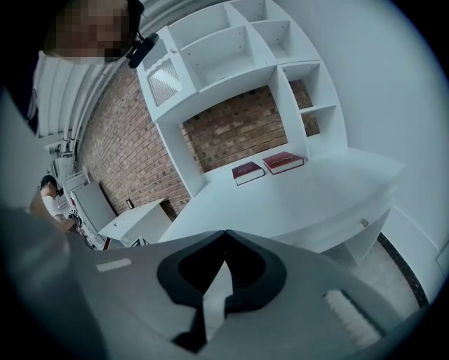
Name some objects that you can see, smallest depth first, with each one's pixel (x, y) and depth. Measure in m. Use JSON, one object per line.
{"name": "red hardcover book", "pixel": [281, 162], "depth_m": 0.512}
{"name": "red hardcover book", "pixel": [250, 171], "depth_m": 0.545}

